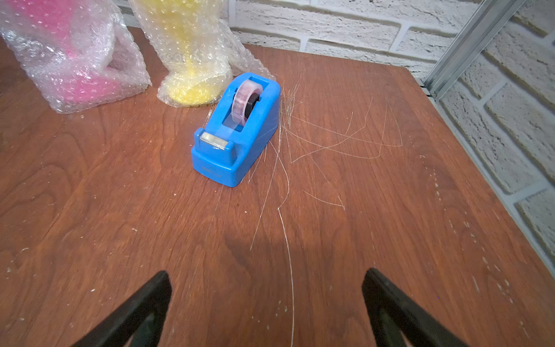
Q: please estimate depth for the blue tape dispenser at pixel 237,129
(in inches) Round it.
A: around 7 in
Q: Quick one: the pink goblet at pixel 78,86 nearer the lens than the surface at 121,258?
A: no
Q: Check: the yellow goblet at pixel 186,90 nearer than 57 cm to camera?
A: yes
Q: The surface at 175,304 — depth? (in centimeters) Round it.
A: around 13 cm
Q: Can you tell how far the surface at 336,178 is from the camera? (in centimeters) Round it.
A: around 21 cm
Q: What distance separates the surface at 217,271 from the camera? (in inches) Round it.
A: around 6 in
